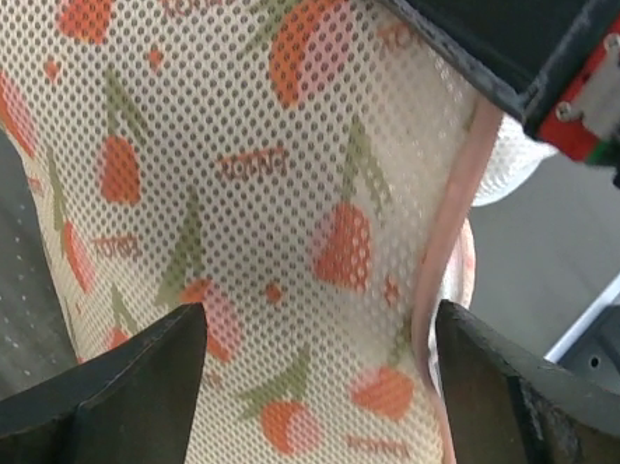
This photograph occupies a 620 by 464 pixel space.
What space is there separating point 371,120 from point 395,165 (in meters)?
0.012

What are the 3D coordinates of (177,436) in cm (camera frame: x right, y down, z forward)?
(-2.9, 4.5, 11.9)

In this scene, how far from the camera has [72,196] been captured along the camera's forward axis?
7.16 inches

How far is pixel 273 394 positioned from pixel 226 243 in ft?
0.168

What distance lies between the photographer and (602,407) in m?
0.077

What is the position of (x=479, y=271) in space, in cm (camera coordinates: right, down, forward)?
(10.9, 2.6, 35.0)

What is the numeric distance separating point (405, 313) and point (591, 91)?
0.267ft

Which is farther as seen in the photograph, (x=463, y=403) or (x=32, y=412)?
(x=463, y=403)

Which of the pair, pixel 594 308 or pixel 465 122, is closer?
pixel 465 122

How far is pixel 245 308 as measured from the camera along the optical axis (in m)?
0.161

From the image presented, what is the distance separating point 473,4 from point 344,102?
39 millimetres

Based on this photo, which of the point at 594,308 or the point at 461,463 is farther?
the point at 594,308

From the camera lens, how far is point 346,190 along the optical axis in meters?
0.135

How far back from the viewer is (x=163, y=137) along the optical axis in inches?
6.24

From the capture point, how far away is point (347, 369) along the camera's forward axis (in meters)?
0.155

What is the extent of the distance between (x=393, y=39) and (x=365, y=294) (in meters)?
0.062

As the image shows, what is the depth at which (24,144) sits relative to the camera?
18.9 centimetres

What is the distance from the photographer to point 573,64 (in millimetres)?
75

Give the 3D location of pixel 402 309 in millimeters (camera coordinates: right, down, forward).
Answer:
(24, 20, 141)

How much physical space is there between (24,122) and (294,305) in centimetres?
11.2

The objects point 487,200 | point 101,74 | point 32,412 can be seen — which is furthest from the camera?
point 487,200

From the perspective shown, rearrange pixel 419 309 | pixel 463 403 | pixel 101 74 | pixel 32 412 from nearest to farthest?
pixel 32 412 < pixel 463 403 < pixel 419 309 < pixel 101 74

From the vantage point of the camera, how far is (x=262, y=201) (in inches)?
5.81
